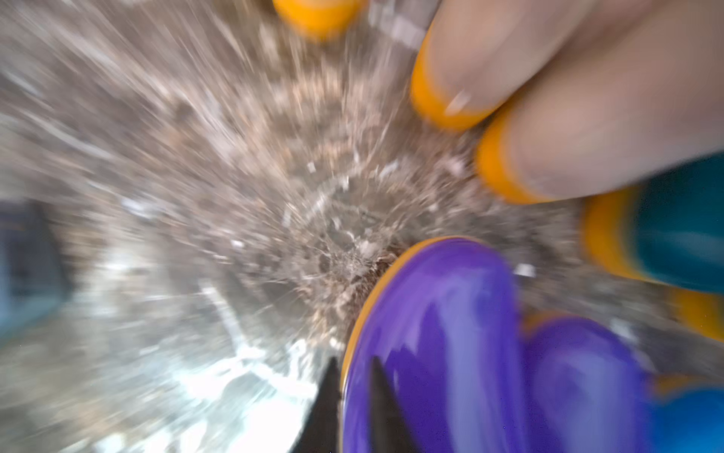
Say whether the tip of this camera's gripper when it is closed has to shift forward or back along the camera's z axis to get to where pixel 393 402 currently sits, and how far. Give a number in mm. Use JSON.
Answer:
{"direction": "back", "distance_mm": 25}

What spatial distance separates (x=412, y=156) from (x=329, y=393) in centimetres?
14.3

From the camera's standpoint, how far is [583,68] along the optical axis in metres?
0.106

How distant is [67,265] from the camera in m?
0.137

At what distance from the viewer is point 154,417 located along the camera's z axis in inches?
5.47

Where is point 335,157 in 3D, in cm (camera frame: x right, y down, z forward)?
(-1.2, -4.2, 16.7)

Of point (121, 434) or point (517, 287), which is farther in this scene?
point (517, 287)

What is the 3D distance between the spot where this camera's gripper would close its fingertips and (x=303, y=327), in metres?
0.067

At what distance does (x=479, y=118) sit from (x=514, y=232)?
82mm

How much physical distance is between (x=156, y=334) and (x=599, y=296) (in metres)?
0.297

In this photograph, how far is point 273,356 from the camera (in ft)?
0.494

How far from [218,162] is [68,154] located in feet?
0.265

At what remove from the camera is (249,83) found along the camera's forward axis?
163 mm

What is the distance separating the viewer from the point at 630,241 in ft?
0.502

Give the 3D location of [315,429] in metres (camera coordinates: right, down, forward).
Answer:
(-0.009, 0.047, 0.063)

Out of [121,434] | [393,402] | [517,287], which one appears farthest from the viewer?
[517,287]

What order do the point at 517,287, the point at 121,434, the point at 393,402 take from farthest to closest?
1. the point at 517,287
2. the point at 121,434
3. the point at 393,402

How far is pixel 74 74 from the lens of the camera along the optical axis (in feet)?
0.488

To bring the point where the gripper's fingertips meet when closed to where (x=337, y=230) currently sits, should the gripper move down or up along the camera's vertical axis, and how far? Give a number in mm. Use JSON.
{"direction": "up", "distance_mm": 48}

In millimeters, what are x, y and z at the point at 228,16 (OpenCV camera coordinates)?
(-81, -127, 164)

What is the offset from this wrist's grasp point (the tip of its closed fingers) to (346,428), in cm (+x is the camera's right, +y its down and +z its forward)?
(-0.3, 2.8, 0.9)

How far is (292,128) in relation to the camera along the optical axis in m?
0.164

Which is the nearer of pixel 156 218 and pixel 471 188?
pixel 156 218

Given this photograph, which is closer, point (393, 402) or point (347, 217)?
point (393, 402)

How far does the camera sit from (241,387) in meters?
0.146

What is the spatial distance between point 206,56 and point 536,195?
220 mm

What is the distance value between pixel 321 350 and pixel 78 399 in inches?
5.10
